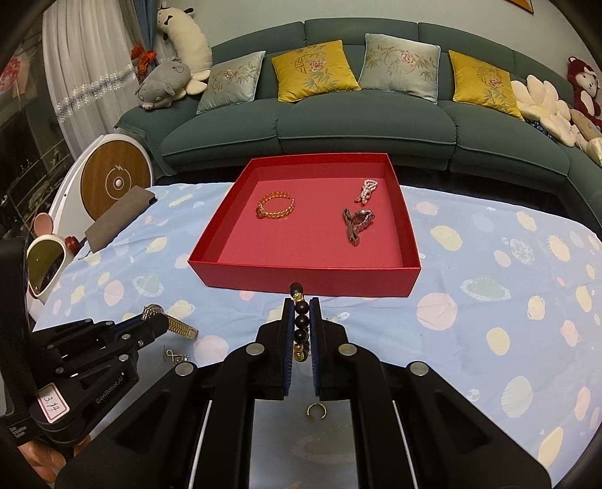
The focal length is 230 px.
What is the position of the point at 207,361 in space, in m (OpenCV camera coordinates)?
(-0.096, 0.120, 0.201)

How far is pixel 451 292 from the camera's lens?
212 mm

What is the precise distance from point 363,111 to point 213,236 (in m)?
0.76

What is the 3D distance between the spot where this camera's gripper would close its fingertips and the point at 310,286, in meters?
0.10

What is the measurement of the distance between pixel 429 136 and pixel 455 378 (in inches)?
31.56

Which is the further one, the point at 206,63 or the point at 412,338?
the point at 206,63

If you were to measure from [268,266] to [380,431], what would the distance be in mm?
183

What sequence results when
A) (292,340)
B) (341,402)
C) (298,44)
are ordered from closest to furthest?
(292,340) → (341,402) → (298,44)

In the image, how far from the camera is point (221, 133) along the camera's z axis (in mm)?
905

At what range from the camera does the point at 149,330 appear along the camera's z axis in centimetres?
14.4

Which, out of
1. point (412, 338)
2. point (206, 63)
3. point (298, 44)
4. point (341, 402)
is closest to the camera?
point (341, 402)

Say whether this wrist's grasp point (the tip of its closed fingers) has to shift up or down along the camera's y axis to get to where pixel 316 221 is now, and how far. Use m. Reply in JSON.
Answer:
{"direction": "up", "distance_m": 0.068}

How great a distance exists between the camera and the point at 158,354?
0.681 feet

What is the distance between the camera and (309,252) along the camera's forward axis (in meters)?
0.29

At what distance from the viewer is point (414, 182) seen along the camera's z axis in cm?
98.4

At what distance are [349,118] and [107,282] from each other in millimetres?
872

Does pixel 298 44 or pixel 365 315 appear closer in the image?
pixel 365 315

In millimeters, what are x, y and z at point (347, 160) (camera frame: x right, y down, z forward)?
(78, -140, 367)

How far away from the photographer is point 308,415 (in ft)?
0.51

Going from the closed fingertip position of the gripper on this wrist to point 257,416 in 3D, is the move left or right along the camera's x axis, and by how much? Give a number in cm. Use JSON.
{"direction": "left", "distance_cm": 3.9}

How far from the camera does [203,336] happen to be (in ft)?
0.73

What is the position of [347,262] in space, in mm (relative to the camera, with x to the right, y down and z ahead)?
(54, 22, 266)

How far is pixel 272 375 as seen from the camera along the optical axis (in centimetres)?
6.7

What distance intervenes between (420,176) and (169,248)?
1.06 meters

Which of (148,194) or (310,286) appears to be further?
(148,194)

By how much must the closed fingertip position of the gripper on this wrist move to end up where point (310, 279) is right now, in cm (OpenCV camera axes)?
(0.8, -0.3, 8.9)

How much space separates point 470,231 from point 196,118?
1.33 metres
